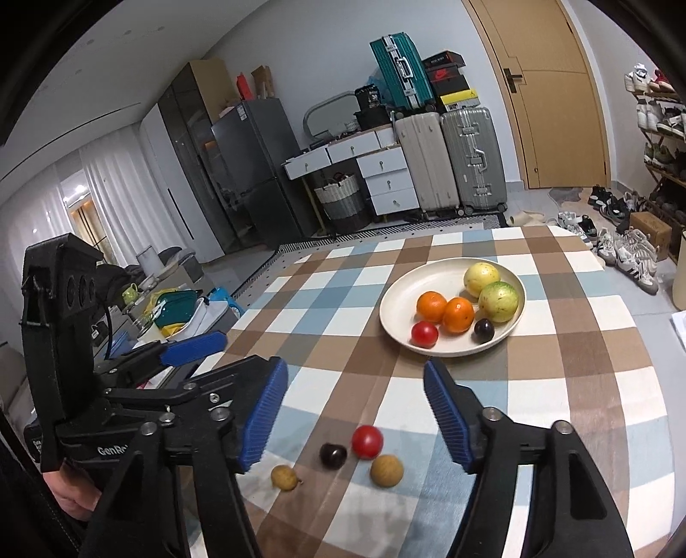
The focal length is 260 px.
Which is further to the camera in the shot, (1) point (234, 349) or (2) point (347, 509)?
(1) point (234, 349)

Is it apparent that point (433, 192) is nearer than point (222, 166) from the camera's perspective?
Yes

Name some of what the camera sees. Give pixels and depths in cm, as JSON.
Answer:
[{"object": "checked tablecloth", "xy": [557, 386], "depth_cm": 18.9}]

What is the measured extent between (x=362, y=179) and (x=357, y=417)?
200.7cm

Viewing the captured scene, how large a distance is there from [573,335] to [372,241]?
163.9cm

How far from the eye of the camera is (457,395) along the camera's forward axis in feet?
0.288

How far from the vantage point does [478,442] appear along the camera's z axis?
66 mm

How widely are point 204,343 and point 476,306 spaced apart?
31.4cm

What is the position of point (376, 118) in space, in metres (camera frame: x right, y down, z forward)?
(0.148, -1.236, 1.513)

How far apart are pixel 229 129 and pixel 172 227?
174.3 centimetres

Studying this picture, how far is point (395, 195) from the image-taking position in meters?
1.793

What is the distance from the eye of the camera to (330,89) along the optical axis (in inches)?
68.12

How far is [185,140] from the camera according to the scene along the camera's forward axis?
2.011 meters

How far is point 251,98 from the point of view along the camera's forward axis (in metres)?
1.791

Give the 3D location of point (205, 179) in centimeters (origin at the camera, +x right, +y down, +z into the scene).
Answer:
(-160.4, -125.9, 227.3)

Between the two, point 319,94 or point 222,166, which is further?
point 222,166

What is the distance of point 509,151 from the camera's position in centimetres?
162.1

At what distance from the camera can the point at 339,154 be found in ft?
5.590
